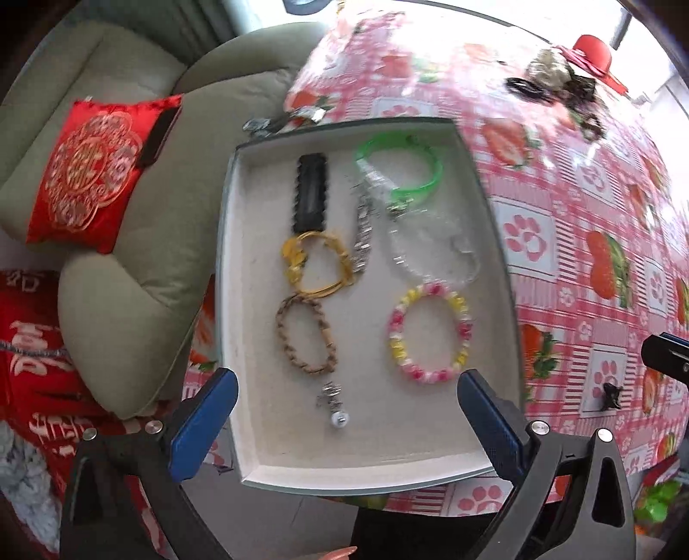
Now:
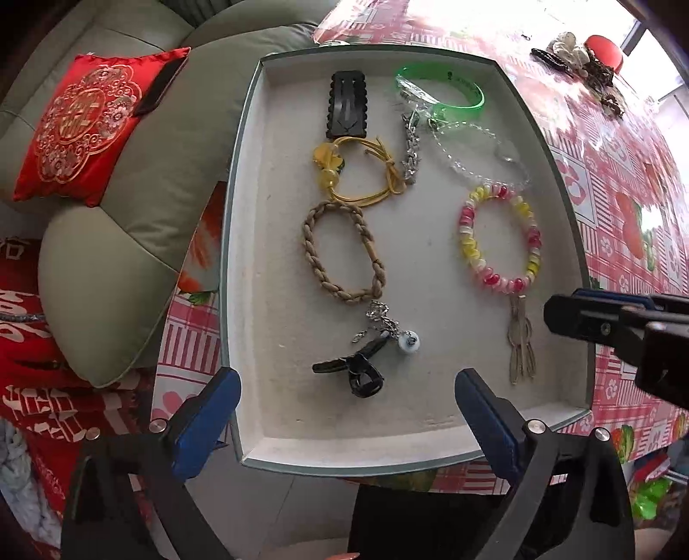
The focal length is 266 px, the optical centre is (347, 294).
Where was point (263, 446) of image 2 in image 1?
[259, 471]
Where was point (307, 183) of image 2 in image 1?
[279, 276]
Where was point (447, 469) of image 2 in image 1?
[398, 494]
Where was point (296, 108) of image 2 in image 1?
[269, 198]
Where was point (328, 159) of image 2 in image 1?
[293, 255]
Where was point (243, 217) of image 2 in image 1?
[232, 309]
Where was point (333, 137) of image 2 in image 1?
[298, 232]
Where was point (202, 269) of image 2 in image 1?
[207, 346]
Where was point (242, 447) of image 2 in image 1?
[241, 470]
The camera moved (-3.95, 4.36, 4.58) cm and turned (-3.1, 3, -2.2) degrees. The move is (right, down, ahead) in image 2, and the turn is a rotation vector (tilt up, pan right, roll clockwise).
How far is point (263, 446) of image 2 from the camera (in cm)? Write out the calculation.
Same point in image 1: (259, 471)
Lens distortion: too large to triangulate
Depth by eye: about 13.1 cm
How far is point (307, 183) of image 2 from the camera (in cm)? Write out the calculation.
Same point in image 1: (279, 276)
Lens distortion: too large to triangulate
Depth by eye: about 16.0 cm
